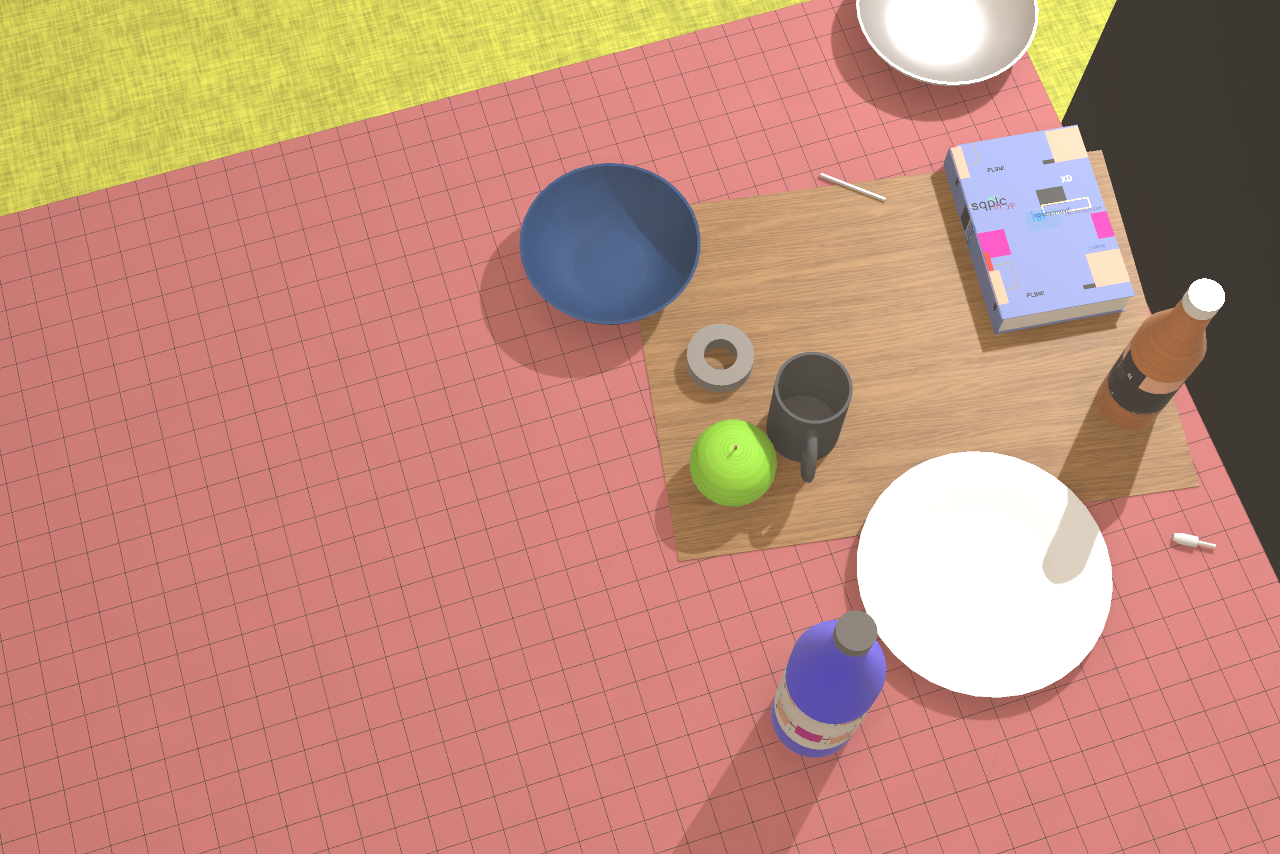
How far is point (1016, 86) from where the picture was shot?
1.700 m

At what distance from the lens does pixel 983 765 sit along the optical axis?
4.740 ft

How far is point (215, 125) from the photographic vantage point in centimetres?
238.3

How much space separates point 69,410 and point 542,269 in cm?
47.0

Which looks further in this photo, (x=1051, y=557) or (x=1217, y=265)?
(x=1217, y=265)

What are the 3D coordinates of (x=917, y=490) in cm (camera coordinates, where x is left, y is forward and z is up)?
(-25.7, 152.2, -5.9)

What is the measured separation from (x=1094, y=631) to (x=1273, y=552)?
2.025 feet

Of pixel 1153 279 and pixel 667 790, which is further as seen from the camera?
pixel 1153 279

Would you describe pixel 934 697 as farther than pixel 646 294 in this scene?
No

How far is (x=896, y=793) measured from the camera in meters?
1.436

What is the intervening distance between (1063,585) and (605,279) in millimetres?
523

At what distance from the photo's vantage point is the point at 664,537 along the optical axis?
1.520m

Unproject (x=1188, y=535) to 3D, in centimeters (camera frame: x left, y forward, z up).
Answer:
(-50.6, 151.3, -10.0)

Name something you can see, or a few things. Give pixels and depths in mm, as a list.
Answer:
- bowl (610, 243): 1625 mm

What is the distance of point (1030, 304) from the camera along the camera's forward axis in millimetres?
1568

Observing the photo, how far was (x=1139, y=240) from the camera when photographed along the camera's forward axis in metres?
2.085

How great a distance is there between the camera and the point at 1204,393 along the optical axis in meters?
2.031

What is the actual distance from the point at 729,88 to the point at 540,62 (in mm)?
788
